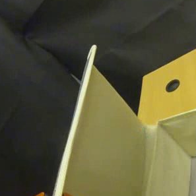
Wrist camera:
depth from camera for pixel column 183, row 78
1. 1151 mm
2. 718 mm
2
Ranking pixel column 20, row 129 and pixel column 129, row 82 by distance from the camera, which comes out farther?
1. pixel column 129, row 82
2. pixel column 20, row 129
1
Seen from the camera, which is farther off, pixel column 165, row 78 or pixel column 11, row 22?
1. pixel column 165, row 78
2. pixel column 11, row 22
2
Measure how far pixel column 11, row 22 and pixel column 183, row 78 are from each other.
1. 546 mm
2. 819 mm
2
